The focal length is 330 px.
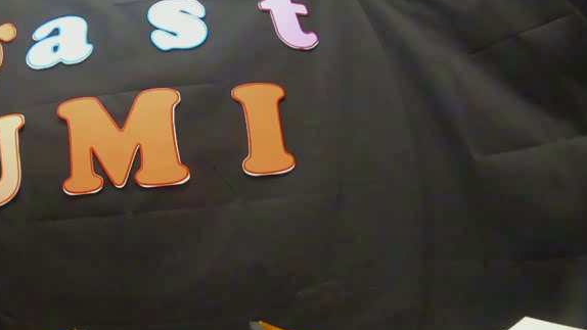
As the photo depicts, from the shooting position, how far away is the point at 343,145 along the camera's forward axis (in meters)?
1.223

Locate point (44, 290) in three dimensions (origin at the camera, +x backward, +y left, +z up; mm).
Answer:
(-762, 752, -458)

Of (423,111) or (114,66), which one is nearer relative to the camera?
(114,66)

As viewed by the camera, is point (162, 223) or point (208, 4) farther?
point (208, 4)

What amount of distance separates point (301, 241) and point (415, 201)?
20.78 inches

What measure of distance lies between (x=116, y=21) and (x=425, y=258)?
1555 mm

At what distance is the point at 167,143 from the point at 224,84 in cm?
31.4

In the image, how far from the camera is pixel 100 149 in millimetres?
891

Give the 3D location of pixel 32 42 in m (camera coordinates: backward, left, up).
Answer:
(-0.858, 0.863, 0.556)

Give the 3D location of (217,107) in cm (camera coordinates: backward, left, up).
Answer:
(-107.3, 24.1, 21.8)

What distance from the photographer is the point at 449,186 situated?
4.031 ft

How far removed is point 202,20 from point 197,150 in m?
0.585

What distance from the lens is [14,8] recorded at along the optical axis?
84.5 cm

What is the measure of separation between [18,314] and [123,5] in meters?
1.363

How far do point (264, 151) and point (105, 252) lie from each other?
0.628 meters

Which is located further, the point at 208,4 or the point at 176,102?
the point at 208,4

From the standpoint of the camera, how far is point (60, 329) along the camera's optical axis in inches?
30.04

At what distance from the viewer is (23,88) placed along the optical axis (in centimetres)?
82.1

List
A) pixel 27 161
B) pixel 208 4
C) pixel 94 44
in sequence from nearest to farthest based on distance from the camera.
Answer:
pixel 27 161, pixel 94 44, pixel 208 4

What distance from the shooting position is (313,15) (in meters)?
1.334

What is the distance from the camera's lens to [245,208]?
1038mm

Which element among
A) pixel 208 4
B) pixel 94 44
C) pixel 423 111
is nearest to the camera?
pixel 94 44

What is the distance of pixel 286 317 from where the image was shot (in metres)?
1.026
